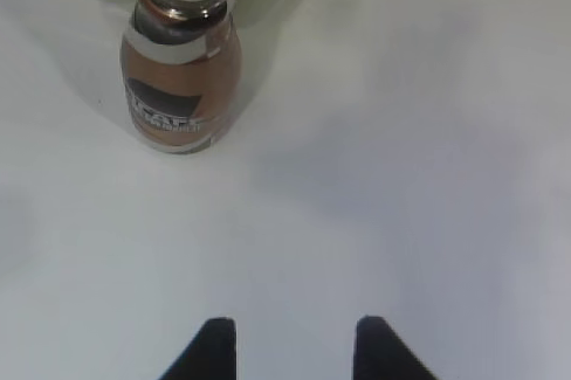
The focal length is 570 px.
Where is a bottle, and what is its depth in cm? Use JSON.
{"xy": [181, 45], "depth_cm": 23.2}
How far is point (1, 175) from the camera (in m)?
0.323
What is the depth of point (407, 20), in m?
0.393
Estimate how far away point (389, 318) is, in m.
0.348
